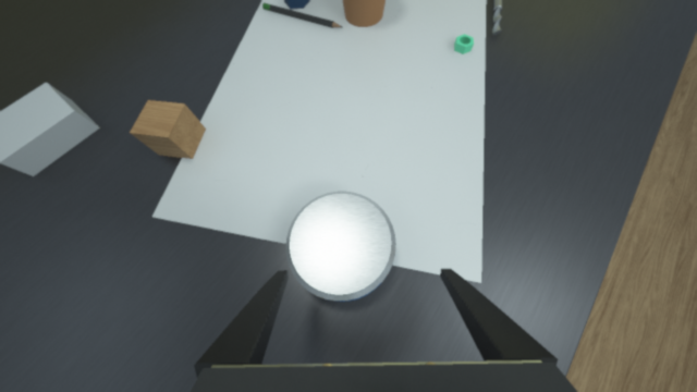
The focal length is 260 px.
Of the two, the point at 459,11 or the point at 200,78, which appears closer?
the point at 200,78

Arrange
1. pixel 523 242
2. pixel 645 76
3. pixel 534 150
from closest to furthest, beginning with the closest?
1. pixel 523 242
2. pixel 534 150
3. pixel 645 76

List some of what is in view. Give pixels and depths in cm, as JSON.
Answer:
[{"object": "block", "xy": [169, 129], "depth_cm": 24.4}, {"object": "box", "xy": [40, 130], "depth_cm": 26.3}, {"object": "nut", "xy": [463, 44], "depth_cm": 30.8}, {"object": "can", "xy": [341, 246], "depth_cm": 19.8}, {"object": "pencil", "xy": [301, 15], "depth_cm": 34.6}]

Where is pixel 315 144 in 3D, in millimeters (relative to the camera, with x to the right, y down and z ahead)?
(-35, -54, 276)

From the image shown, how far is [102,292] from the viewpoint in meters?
0.229

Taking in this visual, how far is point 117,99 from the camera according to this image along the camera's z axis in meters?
0.314

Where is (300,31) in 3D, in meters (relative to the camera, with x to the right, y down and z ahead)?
(-0.063, -0.215, 0.345)

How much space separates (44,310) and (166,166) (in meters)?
0.155

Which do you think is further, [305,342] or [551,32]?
[551,32]

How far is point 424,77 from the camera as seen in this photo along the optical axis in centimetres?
30.4

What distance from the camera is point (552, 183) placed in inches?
9.77

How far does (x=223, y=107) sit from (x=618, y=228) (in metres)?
0.404

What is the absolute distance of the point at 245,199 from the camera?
10.05 inches

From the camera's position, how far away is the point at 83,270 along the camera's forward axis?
0.777ft

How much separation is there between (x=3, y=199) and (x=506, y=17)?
60.3 cm

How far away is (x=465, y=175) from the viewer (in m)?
0.254

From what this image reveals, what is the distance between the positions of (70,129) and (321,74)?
273 mm

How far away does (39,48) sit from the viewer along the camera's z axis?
35.7 cm
